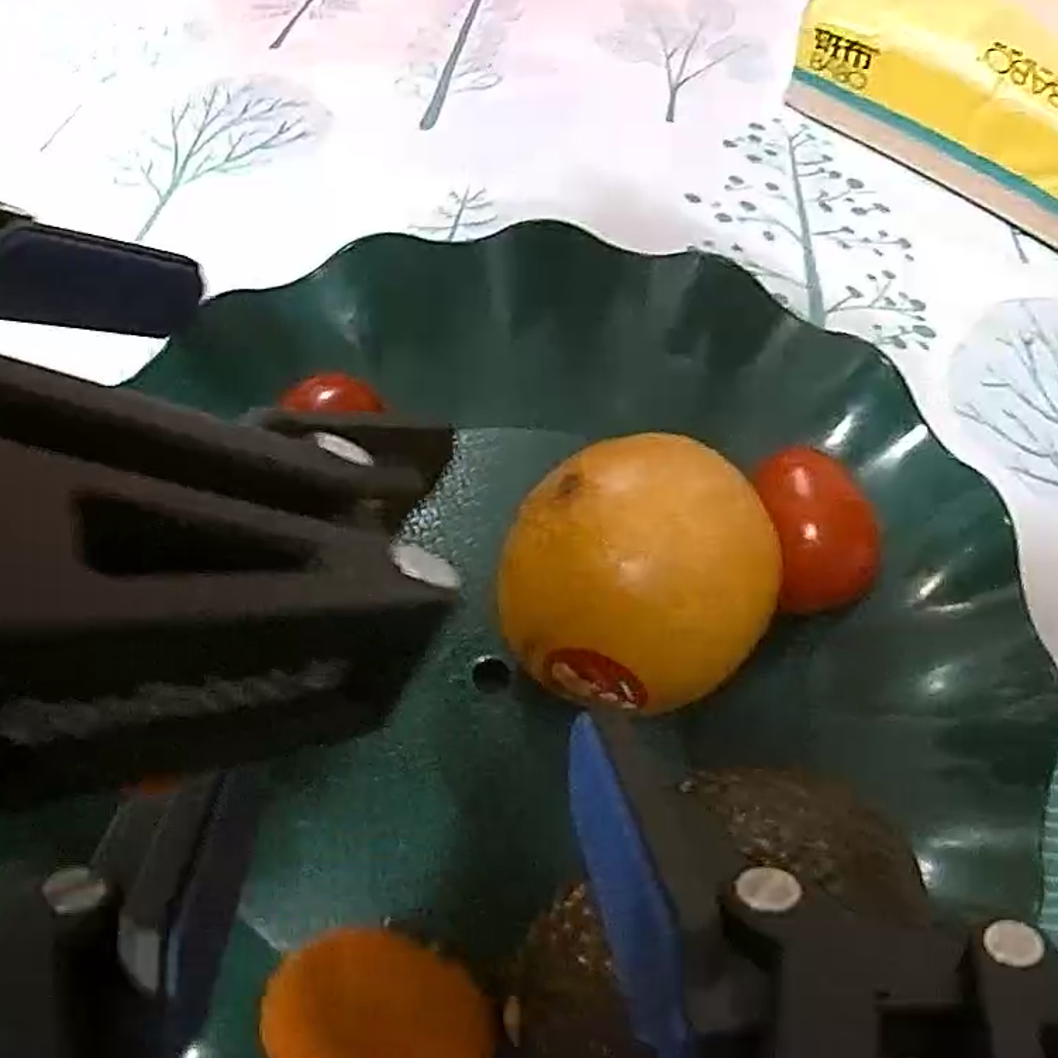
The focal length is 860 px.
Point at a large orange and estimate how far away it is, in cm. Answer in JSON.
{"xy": [643, 551], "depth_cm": 14.2}
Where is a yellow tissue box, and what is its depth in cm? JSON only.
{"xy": [941, 73], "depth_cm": 23.0}
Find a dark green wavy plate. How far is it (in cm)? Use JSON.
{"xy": [541, 341], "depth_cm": 22.0}
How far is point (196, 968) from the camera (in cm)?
7.3
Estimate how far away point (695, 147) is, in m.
0.280
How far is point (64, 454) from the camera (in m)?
0.079
